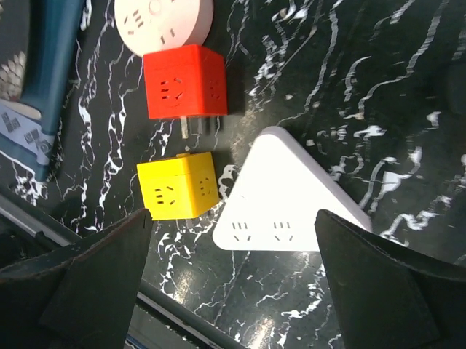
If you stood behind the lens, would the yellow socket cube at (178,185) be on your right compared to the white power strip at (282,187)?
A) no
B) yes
A) no
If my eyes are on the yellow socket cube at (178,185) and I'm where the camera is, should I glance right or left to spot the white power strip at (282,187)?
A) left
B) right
B) right
